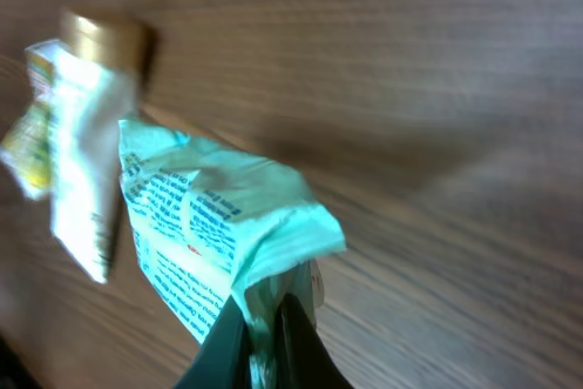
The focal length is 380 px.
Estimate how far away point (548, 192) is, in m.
0.150
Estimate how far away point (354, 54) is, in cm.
18.8
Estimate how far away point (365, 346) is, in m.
0.202
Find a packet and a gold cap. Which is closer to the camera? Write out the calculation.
Packet: at (234, 226), depth: about 9.7 cm
Gold cap: at (100, 32), depth: about 23.3 cm
Depths: 9.7 < 23.3
Closer to the camera: packet
